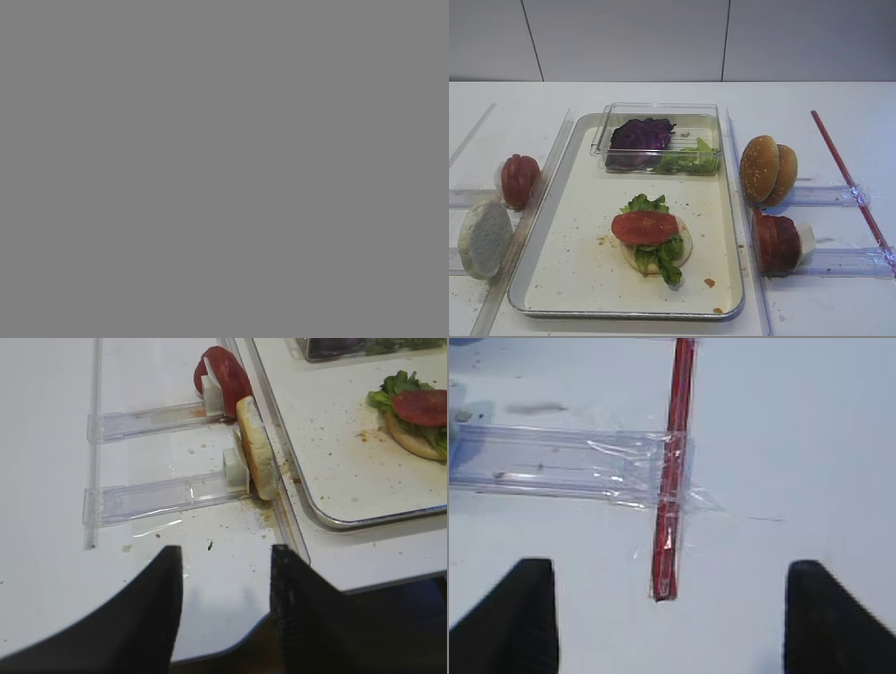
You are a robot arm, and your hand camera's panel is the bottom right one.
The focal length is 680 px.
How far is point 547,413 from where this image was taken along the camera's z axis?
34.9 centimetres

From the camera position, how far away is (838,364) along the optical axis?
0.364m

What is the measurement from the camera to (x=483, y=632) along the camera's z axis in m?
0.093

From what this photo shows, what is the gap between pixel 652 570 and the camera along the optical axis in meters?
0.306

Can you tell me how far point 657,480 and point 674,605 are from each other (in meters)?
0.063

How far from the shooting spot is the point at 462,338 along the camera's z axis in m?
0.374

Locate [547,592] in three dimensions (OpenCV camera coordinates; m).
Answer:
(-0.020, 0.014, 0.112)

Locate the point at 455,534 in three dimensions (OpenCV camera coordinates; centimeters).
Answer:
(-9.9, 1.3, 31.5)

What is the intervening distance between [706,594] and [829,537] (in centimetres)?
6.3

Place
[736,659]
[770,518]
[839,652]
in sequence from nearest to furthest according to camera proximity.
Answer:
[839,652]
[736,659]
[770,518]

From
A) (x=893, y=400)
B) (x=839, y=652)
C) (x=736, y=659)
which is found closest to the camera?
(x=839, y=652)

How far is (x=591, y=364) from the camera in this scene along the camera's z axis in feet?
1.197

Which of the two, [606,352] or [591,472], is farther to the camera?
[606,352]

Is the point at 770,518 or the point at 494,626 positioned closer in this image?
the point at 494,626

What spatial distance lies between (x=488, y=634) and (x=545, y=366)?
291 mm

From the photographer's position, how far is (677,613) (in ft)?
0.975

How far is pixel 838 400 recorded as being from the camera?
0.353m

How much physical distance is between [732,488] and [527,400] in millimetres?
118

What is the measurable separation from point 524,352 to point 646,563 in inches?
5.68

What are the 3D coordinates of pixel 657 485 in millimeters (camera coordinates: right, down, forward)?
(-7, -10, 327)

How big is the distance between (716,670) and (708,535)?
0.060 metres

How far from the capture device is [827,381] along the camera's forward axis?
0.358 m

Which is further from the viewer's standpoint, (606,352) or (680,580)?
(606,352)
